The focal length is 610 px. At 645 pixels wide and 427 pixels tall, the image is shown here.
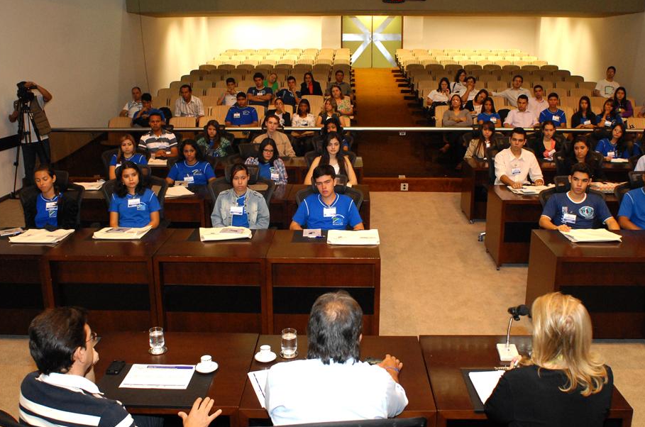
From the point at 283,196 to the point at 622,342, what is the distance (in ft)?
10.6

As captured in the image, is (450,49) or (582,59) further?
(450,49)

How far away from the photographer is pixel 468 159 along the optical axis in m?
7.71

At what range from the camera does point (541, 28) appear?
19125mm

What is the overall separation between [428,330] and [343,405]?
9.27ft

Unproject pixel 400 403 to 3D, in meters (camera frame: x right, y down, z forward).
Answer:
(0.29, 0.71, 2.30)

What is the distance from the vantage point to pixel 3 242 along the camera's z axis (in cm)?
457

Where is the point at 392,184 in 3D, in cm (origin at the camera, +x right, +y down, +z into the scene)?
(104, -43, 904)

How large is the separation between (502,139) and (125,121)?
20.1ft

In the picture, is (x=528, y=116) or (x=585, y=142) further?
(x=528, y=116)

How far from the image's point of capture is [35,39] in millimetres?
9140

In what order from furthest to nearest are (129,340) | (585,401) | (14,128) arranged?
(14,128)
(129,340)
(585,401)

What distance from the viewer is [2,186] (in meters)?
8.52

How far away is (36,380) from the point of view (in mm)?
2186

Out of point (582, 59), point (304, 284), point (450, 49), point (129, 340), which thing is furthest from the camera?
point (450, 49)

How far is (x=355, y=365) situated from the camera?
2181mm

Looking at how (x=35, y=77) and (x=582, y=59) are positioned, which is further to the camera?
(x=582, y=59)

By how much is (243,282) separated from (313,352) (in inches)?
86.6

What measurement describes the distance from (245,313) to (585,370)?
2.72m

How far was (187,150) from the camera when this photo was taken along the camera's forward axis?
650 centimetres

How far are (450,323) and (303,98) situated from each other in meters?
6.28

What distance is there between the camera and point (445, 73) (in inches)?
551

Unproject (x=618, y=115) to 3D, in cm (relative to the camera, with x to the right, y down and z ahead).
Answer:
(462, -153, 942)
